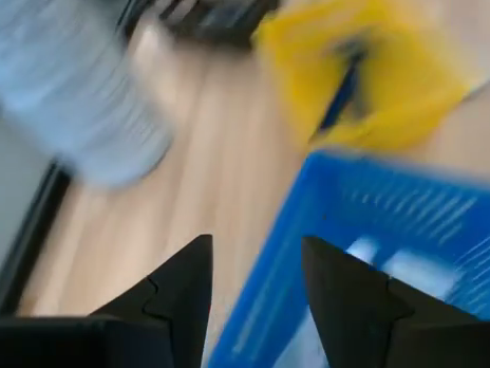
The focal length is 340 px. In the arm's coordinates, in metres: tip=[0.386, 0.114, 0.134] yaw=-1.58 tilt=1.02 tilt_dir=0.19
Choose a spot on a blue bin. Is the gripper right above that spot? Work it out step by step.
Blue bin: at (420, 210)
Where the gripper would land: (308, 339)
Error right in the image ≈ 0.079 m
Error up in the image ≈ 0.066 m
Image right, in the arm's axes = (cos(yaw), sin(yaw)) = (cos(-1.58), sin(-1.58)) = (-0.009, -1.000)
Image up, in the arm's axes = (-sin(yaw), cos(yaw)) = (1.000, -0.009)
Move = error right · image right + error up · image up = 0.079 · (-0.009, -1.000) + 0.066 · (1.000, -0.009) = (0.065, -0.080) m
Target = tip + move = (0.386, 0.114) + (0.065, -0.080) = (0.451, 0.034) m
Length of the move = √(0.065² + (-0.080)²) = 0.103 m
Lined up (within 0.02 m)? 0.103 ≥ 0.02, so no
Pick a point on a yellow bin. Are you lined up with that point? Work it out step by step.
Yellow bin: at (416, 85)
Where the gripper would land: (308, 339)
Error right in the image ≈ 0.112 m
Error up in the image ≈ 0.179 m
Image right, in the arm's axes = (cos(yaw), sin(yaw)) = (cos(-1.58), sin(-1.58)) = (-0.009, -1.000)
Image up, in the arm's axes = (-sin(yaw), cos(yaw)) = (1.000, -0.009)
Move = error right · image right + error up · image up = 0.112 · (-0.009, -1.000) + 0.179 · (1.000, -0.009) = (0.178, -0.114) m
Target = tip + move = (0.386, 0.114) + (0.178, -0.114) = (0.564, 0.000) m
Length of the move = √(0.178² + (-0.114)²) = 0.211 m
Lined up (within 0.02 m)? 0.211 ≥ 0.02, so no
